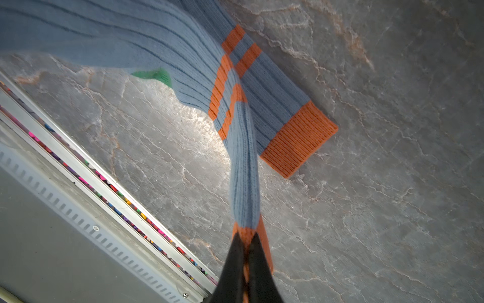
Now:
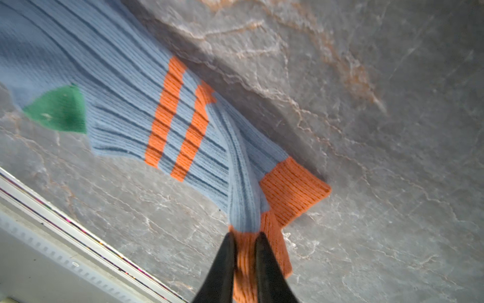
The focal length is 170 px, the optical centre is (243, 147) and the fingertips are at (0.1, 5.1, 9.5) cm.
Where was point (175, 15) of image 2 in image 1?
out of view
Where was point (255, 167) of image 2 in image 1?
[285, 110]
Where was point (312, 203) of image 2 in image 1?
[324, 139]
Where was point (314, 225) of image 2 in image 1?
[323, 165]
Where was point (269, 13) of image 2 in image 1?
[304, 0]
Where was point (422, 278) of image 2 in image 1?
[403, 212]
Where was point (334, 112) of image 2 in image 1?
[341, 69]
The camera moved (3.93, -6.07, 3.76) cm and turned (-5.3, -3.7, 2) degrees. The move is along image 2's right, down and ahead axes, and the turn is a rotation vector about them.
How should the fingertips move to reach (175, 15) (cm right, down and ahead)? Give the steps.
Same point in image 1: out of view, so can't triangulate
Depth ≈ 8.9 cm
Right of the camera ≈ -3.5 cm
Down from the camera ≈ -6.4 cm
Offset = (right, down, depth) - fingertips = (-3.5, -6.4, 8.9) - (0.1, 5.1, 9.5) = (-3.6, -11.5, -0.6) cm
Between the fingers? no
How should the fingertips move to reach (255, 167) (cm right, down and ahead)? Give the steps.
Same point in image 1: (285, 110)
Lens distortion: small, but non-square pixels can throw off triangulation
Depth ≈ 11.4 cm
Right of the camera ≈ 0.9 cm
Down from the camera ≈ 1.2 cm
Offset = (right, down, depth) - fingertips = (0.9, 1.2, 11.4) - (0.1, 5.1, 9.5) = (0.8, -3.9, 1.9) cm
Between the fingers? no
